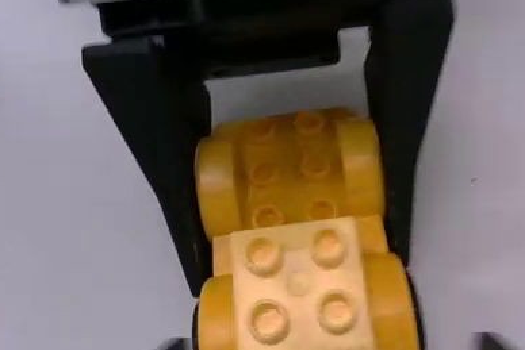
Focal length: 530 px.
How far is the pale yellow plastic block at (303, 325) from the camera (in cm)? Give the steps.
Actual size ≈ 3.2 cm
Endpoints: (238, 335), (369, 315)
Size in the image = √((369 - 238)² + (335 - 315)²) = 133 px
Depth = focal length · actual size / size in the image = 530 · 3.2 / 133 = 12.8 cm
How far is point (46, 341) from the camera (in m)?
0.171
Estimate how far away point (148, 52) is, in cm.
13.5
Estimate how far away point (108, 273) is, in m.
0.183
